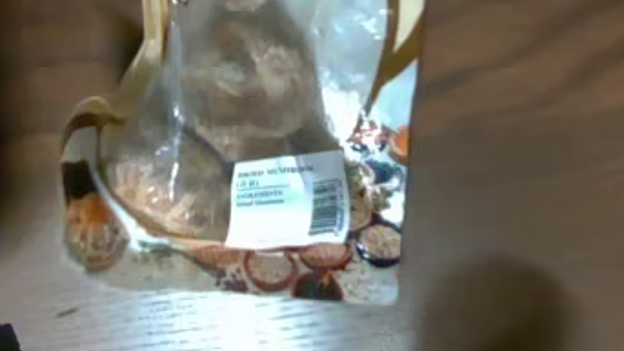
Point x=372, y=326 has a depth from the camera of 0.27 m.
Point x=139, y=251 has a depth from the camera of 0.22 m.
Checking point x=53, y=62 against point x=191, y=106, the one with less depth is point x=191, y=106.
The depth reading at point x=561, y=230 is 0.25 m.
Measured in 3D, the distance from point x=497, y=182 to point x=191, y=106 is 0.13 m.
